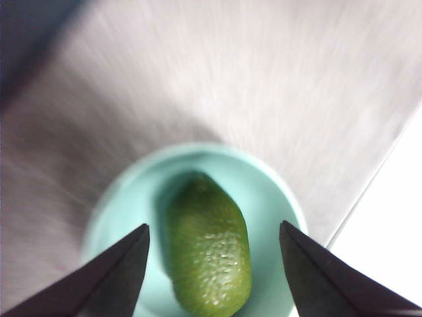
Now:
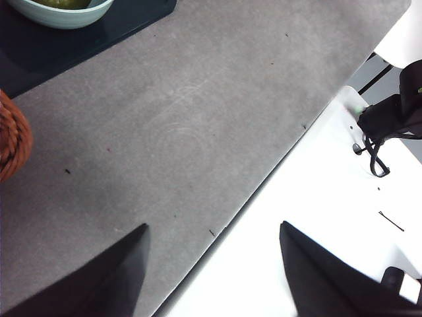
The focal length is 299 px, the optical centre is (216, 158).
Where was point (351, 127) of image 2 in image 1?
out of view
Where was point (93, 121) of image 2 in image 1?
[26, 227]
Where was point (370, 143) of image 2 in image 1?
out of view
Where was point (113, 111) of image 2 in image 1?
[58, 198]
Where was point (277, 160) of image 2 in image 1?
[347, 208]
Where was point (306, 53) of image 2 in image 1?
out of view
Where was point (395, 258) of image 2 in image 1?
out of view
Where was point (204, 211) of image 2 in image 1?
out of view
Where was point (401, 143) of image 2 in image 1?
out of view
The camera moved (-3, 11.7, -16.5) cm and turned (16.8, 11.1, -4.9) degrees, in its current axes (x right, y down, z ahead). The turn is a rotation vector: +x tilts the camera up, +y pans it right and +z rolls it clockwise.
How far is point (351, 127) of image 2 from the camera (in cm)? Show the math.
Match in image 1: out of view, so can't triangulate
Estimated depth ~ 49.3 cm
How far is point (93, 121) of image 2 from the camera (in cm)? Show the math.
Match in image 1: (26, 227)
Lens distortion: small
Corrected for the turn = (26, 227) rotated by (-16.8, -11.1, 4.9) degrees = (-114, 327)
Shift in x = -114 - 93 = -207 px
Pixels from centre = -114 - 216 = -330 px
Depth = (focal length * move right - pixels from centre * move ahead) / shift = (299 * (-3) - (-330) * (-16.5)) / (-207) = (-897 - 5445) / (-207) = -6342 / (-207) = 30.6 cm
